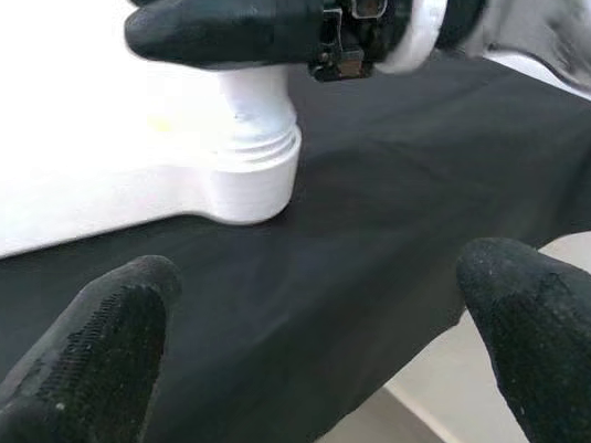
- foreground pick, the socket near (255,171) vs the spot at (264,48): spot at (264,48)
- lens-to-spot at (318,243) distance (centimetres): 25.5
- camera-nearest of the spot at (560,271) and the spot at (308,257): spot at (560,271)
